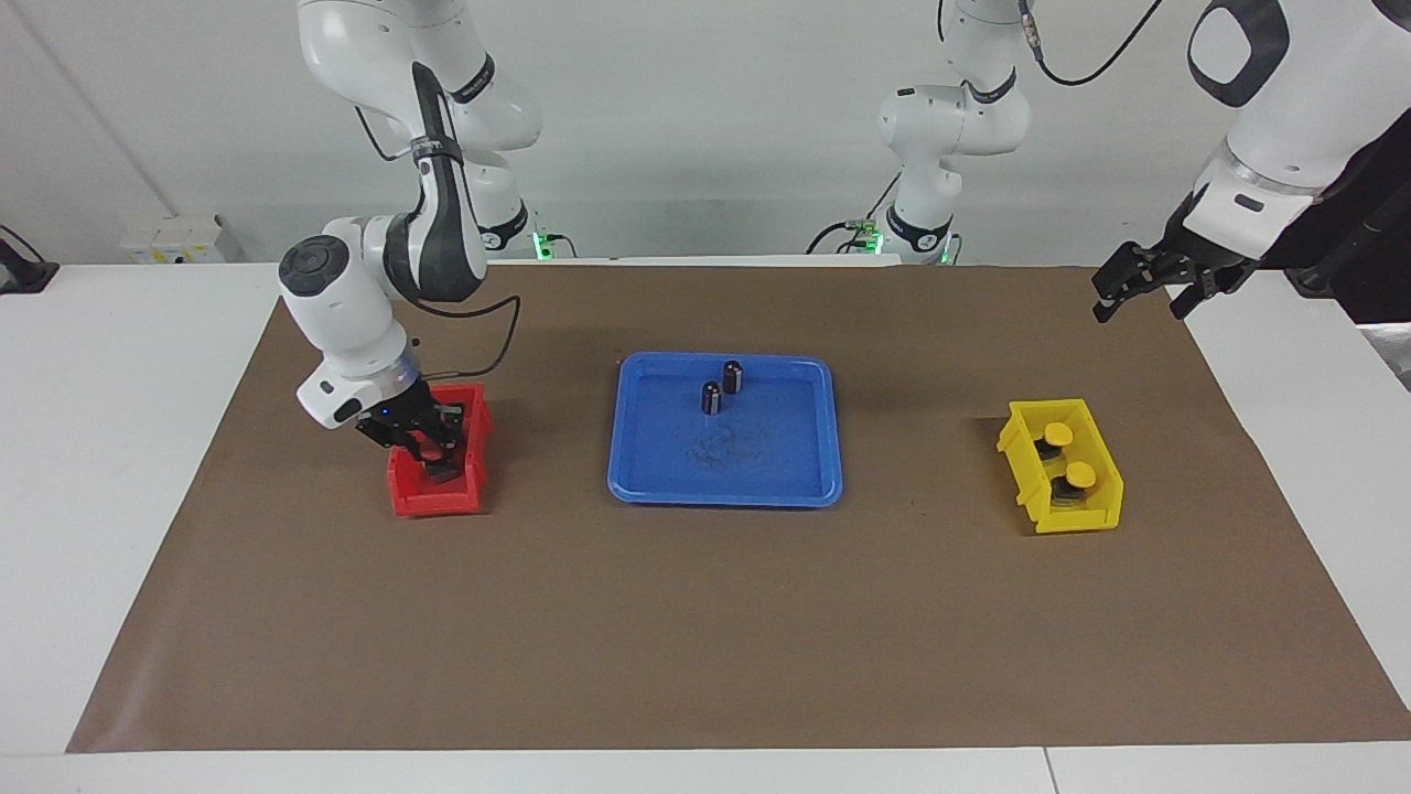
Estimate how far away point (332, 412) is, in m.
0.733
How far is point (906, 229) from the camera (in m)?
1.308
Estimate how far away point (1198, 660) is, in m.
0.851
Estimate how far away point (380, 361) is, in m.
0.732
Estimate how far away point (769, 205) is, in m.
1.931
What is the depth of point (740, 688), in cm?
82.4
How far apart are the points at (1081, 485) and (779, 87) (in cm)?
116.4
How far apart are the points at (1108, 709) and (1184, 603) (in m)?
0.198
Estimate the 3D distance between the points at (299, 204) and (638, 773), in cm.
176.5
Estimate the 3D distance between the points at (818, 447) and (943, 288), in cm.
42.1
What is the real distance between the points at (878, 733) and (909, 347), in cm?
60.5
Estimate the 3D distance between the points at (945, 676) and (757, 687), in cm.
23.3
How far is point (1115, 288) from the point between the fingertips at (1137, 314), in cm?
9.3
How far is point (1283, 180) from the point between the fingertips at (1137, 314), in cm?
21.9
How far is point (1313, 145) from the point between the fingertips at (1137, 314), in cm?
25.1
